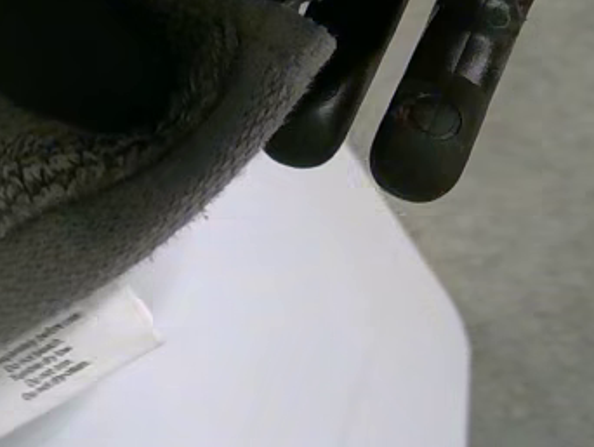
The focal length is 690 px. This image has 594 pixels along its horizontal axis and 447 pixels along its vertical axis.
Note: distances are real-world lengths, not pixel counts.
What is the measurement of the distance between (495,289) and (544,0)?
278 millimetres

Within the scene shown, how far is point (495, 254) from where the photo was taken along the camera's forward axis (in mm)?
703

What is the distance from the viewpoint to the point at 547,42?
24.56 inches

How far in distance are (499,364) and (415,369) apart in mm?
224

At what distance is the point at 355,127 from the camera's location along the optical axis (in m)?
0.693

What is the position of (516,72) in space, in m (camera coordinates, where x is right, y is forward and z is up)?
(0.195, 0.639, 0.137)

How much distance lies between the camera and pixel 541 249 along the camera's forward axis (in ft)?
2.265

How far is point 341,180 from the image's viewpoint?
63.4 cm

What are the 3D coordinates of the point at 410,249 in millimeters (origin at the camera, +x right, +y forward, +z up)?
(109, 698, -25)

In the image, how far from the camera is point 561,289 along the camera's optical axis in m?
0.700

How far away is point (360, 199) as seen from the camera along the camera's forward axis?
0.647 metres

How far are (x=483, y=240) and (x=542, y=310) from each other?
8.9cm

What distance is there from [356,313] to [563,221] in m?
0.272

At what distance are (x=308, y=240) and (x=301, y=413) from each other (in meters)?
0.156

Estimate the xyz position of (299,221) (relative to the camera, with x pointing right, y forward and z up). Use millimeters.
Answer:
(1, 507, 2)

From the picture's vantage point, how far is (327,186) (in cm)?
59.4

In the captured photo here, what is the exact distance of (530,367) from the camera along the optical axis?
0.736 meters

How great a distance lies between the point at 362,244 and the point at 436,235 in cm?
14.5
